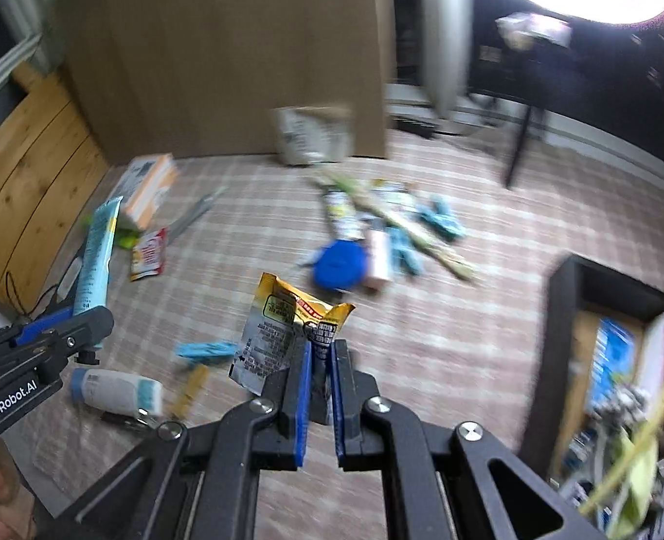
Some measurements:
Input: Of the point at x=504, y=49 and the point at x=480, y=118, which has the smaller depth?
Output: The point at x=504, y=49.
Input: Is it the case that the point at x=283, y=207 is closer to the camera than the point at x=356, y=335? (yes/no)
Output: No.
Input: Estimate how far the point at x=351, y=316 lies from the point at x=480, y=118 in the physical scene.
Output: About 35.5 centimetres.
